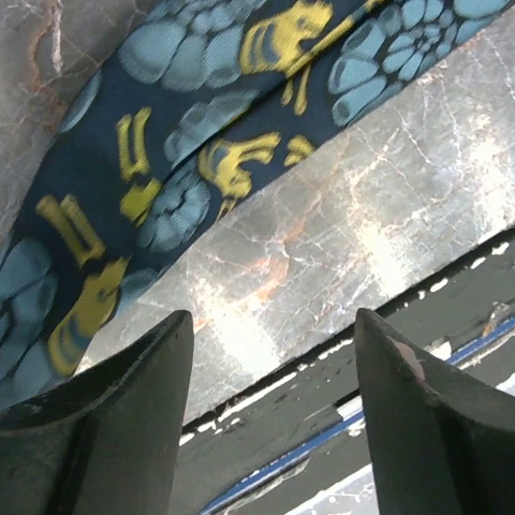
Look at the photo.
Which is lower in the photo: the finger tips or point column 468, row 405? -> Point column 468, row 405.
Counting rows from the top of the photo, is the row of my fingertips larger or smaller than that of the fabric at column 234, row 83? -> Larger.
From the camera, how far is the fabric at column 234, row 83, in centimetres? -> 12.7 centimetres.
